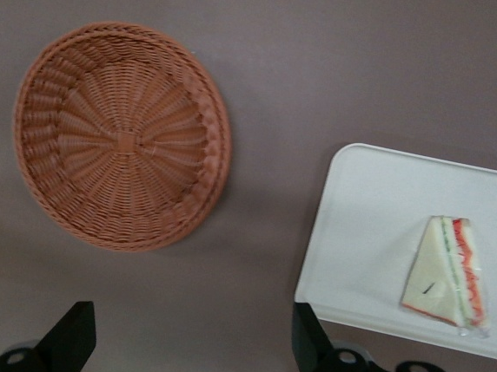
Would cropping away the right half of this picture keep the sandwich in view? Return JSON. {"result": "no"}
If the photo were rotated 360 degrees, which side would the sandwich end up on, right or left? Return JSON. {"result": "right"}
